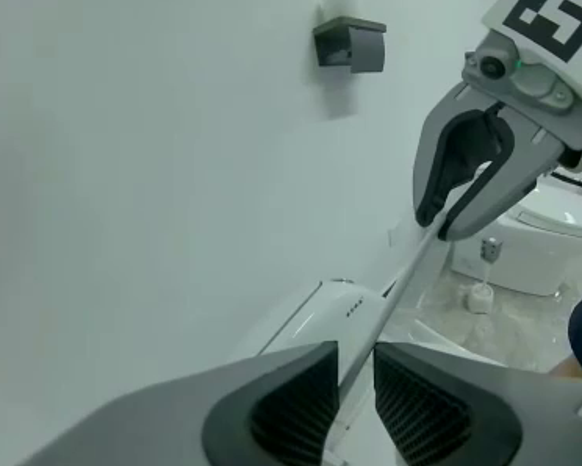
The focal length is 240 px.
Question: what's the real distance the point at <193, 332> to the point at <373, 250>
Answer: Roughly 0.667 m.

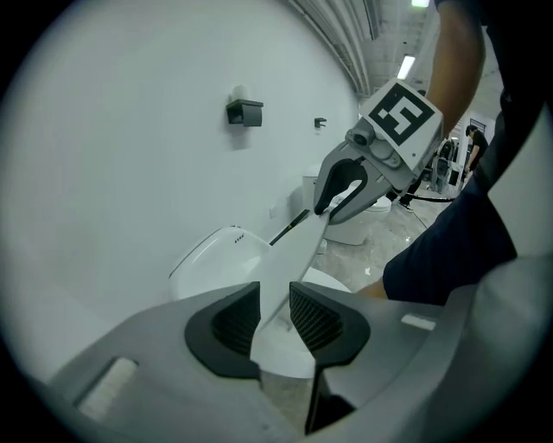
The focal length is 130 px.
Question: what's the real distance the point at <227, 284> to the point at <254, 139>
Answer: Roughly 0.796 m.

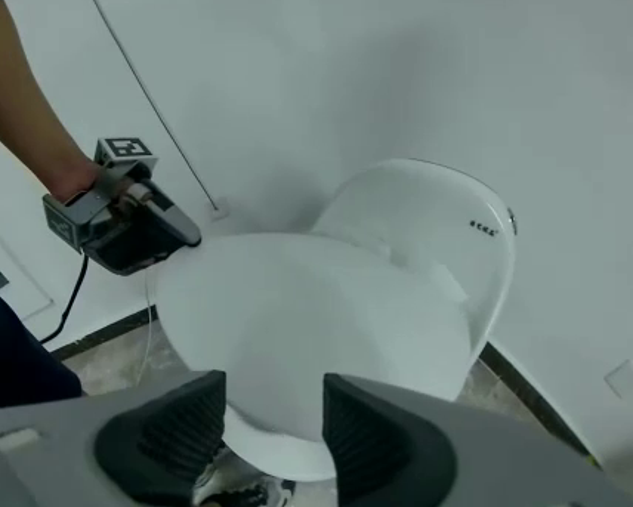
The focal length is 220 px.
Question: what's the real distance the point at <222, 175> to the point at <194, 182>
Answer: Roughly 0.114 m.

